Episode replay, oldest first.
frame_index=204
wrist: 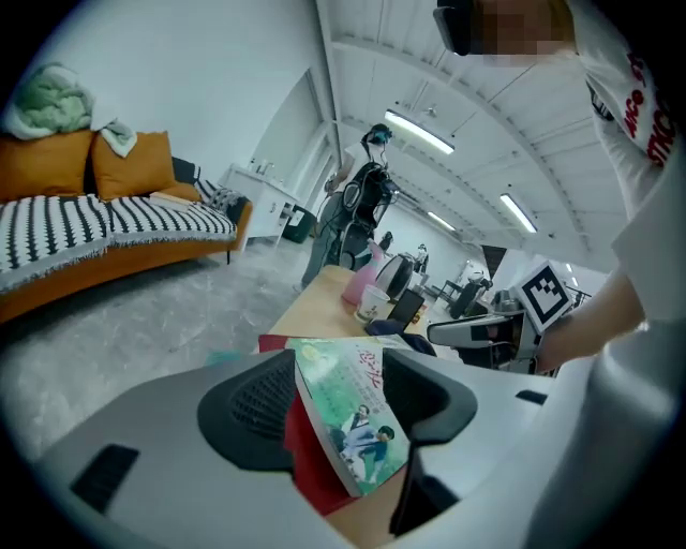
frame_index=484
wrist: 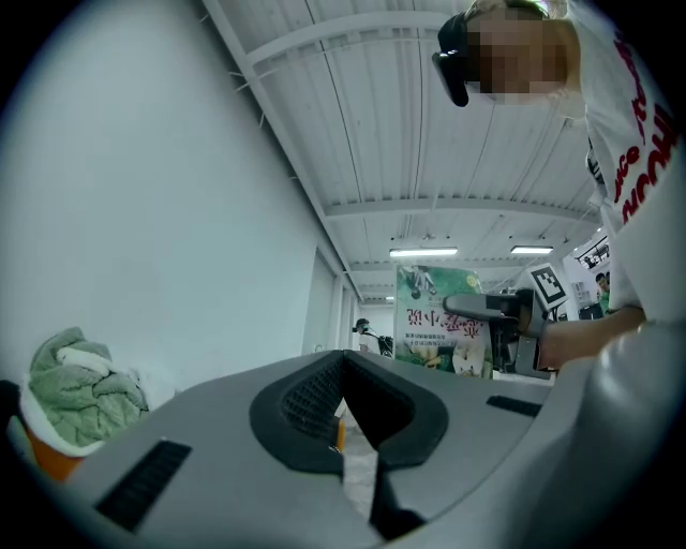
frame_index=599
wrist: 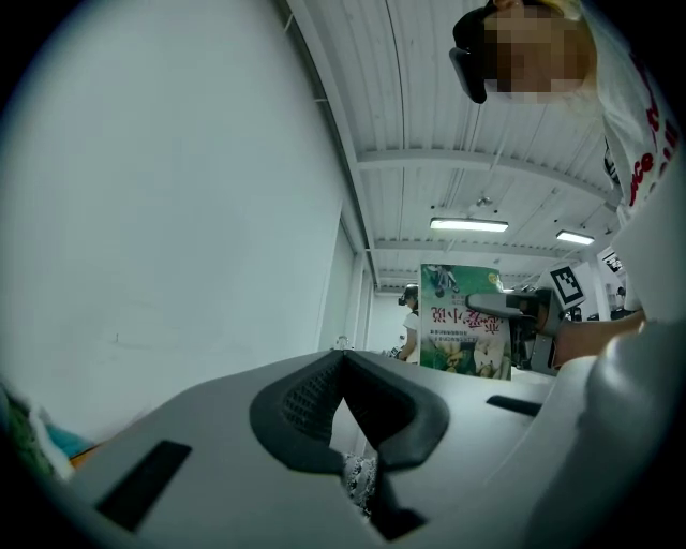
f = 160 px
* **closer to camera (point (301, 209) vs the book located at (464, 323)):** the book located at (464, 323)
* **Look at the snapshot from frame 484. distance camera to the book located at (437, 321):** 0.21 m
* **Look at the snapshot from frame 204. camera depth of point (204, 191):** 1.01 m
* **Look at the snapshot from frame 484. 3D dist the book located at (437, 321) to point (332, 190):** 2.30 m
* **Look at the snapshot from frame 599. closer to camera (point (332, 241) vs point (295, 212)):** point (295, 212)
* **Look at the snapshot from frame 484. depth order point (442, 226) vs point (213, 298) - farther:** point (442, 226)
